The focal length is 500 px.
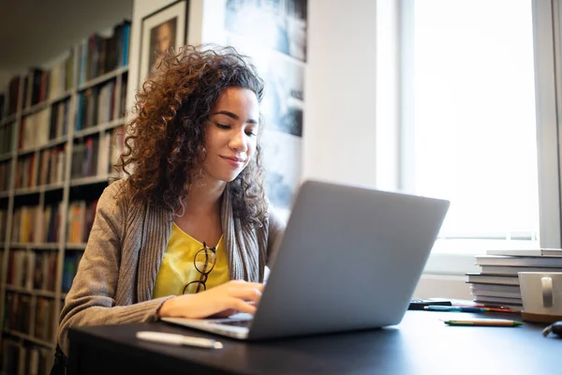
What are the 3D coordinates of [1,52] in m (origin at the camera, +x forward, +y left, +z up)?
(4.04, 2.25, 1.08)

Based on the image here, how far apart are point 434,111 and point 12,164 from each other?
3092mm

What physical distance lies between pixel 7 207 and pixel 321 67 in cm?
276

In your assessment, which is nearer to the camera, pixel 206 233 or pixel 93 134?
pixel 206 233

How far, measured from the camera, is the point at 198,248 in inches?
49.9

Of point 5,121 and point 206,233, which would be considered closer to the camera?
point 206,233

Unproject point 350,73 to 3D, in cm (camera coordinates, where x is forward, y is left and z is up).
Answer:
(236, -33, 53)

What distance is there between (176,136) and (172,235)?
260 mm

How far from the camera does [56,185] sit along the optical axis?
312 cm

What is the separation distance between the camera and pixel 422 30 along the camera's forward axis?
7.79 ft

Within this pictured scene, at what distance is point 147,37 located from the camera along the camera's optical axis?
2.29 m

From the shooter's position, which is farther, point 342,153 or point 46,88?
point 46,88

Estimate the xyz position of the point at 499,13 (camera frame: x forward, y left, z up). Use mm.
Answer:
(2117, -922, 732)

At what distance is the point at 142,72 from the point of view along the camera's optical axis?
7.49 ft

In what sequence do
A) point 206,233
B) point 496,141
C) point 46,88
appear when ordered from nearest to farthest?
point 206,233 < point 496,141 < point 46,88

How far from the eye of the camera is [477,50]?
86.3 inches

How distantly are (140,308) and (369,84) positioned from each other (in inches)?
67.4

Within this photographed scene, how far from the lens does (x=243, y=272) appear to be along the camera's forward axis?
1.29m

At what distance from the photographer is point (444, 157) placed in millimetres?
2232

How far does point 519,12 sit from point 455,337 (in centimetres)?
174

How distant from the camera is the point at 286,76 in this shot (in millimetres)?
2346

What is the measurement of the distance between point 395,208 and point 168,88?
2.80 feet

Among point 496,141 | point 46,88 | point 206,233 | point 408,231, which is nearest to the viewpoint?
point 408,231
